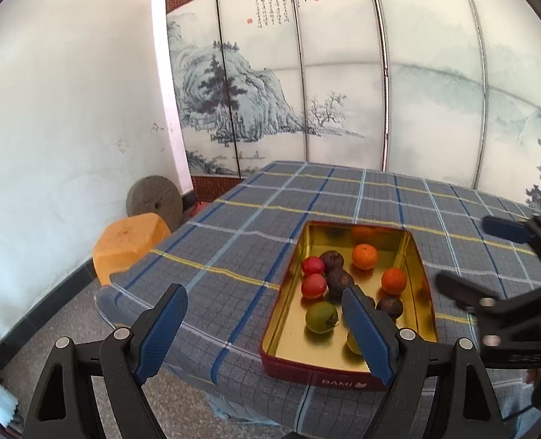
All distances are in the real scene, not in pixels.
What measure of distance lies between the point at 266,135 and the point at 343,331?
130.6 cm

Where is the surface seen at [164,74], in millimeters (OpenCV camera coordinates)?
(-797, -1123, 1358)

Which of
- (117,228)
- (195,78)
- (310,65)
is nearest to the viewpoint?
(117,228)

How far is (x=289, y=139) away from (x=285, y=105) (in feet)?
0.693

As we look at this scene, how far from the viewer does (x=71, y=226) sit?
3.383 ft

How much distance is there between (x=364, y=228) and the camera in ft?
1.112

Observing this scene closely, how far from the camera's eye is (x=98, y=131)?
1083 mm

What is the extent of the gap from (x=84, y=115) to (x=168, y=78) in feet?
2.327

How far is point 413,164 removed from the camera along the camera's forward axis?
0.889 m

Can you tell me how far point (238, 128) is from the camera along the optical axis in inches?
55.36

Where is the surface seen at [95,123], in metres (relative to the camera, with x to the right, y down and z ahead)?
(-1.102, -0.619, 1.047)

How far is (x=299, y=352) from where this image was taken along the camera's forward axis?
22.0 cm

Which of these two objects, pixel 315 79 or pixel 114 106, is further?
pixel 114 106

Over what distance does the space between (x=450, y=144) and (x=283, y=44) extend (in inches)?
39.65

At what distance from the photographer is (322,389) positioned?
0.587ft

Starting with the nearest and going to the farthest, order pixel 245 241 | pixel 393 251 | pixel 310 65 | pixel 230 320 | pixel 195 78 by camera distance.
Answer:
pixel 230 320
pixel 393 251
pixel 245 241
pixel 310 65
pixel 195 78

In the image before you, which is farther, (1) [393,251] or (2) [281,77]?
(2) [281,77]

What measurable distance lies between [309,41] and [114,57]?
49.79 inches

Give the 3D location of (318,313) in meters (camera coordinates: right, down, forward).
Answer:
(0.053, 0.102, 0.230)

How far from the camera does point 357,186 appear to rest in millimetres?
593

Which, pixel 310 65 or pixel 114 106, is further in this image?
pixel 114 106

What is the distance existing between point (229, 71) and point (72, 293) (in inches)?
69.69

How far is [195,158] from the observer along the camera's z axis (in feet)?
5.558
